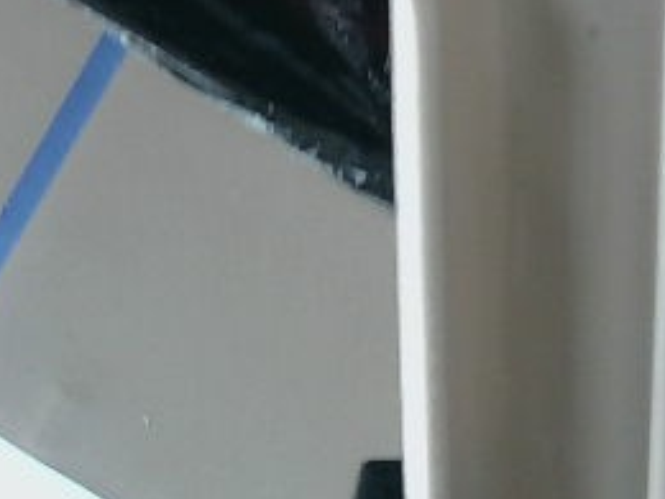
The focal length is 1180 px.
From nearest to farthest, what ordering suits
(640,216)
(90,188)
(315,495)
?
(640,216)
(90,188)
(315,495)

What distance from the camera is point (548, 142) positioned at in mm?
134

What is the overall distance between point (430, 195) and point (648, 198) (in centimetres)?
2.4

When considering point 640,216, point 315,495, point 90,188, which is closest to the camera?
point 640,216

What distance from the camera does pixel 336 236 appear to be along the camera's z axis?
424 mm

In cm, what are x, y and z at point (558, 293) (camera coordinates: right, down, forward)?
(2.7, 0.5, 13.8)

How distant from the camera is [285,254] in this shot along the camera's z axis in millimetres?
431

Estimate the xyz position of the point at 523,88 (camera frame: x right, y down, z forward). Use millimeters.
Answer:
(22, -18, 133)

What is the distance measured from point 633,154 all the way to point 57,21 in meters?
0.317

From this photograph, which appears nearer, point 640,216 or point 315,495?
point 640,216

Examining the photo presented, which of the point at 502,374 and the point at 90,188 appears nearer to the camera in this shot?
the point at 502,374

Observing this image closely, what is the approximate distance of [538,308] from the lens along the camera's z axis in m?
0.139

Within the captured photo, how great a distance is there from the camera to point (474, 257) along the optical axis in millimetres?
136

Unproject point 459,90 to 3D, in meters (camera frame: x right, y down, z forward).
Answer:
(0.014, -0.018, 0.131)

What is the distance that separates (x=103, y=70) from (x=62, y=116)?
2.4 cm

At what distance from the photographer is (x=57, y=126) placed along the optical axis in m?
0.428

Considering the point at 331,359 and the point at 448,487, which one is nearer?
the point at 448,487

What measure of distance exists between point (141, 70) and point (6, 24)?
4.8 centimetres

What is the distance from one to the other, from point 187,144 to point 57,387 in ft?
0.383

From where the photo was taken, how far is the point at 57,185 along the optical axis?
1.433 feet

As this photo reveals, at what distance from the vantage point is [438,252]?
0.438 feet

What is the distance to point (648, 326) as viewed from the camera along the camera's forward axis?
0.133 m
